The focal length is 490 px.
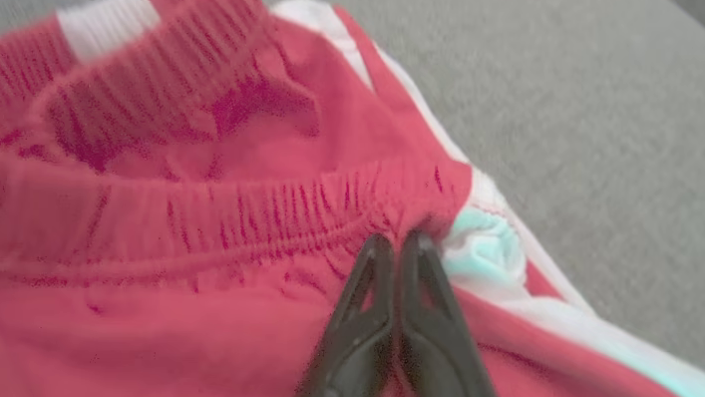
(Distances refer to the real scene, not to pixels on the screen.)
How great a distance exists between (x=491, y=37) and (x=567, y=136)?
0.05 m

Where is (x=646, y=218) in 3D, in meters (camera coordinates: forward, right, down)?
(0.148, 0.093, 0.006)

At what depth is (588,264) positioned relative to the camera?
0.14 metres

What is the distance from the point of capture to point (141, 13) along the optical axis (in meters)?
0.12

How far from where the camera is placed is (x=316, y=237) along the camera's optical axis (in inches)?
4.45

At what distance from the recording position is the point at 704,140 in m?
0.17

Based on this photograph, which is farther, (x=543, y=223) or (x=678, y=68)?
(x=678, y=68)

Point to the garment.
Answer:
(51, 327)

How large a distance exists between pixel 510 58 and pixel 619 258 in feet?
0.29

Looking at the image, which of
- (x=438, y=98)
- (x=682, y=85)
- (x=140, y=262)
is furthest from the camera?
(x=682, y=85)

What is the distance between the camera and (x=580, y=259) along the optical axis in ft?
0.45

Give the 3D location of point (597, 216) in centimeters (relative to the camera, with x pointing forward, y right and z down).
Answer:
(14.6, 7.6, 0.6)

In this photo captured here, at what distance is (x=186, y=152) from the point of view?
131 millimetres

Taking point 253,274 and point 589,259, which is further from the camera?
point 589,259

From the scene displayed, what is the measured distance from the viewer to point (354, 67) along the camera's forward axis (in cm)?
13.6

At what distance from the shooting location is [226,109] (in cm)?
13.3

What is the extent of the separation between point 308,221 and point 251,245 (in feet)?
0.05

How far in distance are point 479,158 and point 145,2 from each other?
102mm
